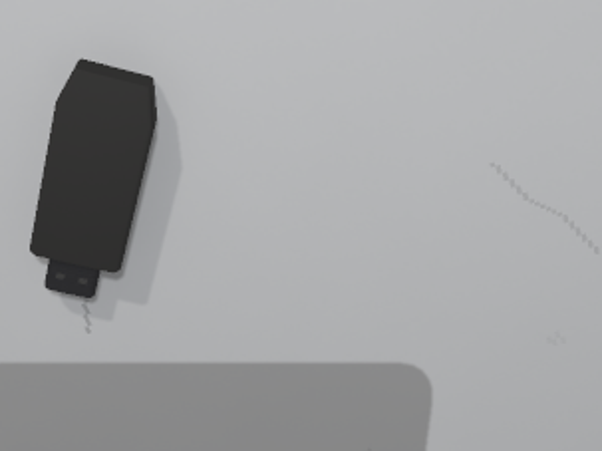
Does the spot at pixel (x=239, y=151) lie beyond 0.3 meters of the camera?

No.

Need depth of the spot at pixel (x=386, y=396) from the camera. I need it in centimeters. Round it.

About 17 centimeters.

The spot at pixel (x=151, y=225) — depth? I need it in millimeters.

About 149 millimeters.

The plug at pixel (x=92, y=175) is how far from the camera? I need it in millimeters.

About 138 millimeters.

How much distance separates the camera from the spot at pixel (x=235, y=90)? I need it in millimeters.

About 137 millimeters.

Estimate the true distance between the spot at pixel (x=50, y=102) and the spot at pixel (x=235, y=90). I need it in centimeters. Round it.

About 3 centimeters.

